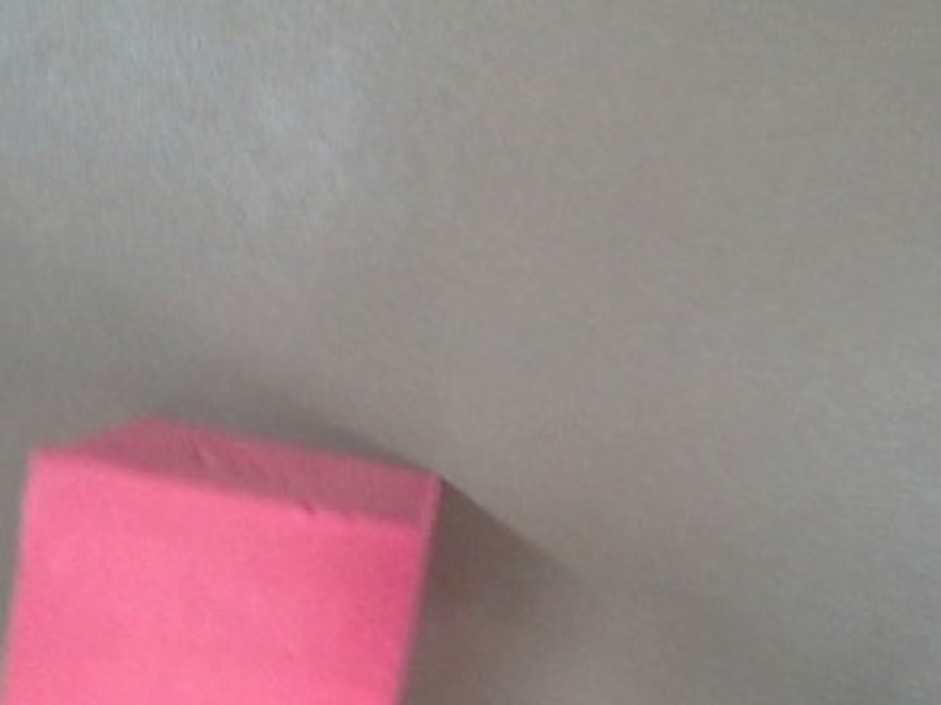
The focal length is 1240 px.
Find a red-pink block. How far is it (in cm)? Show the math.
Location: (212, 649)
Edges: (11, 608), (402, 685)
Apparent span = sqrt((402 - 11)^2 + (685 - 608)^2) = 399 px
Physical span: about 6.3 cm
Depth = focal length * physical span / apparent span = 1240 * 6.3 / 399 = 19.6 cm
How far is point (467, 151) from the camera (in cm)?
24.0
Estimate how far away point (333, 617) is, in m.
0.193
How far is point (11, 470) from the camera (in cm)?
25.4
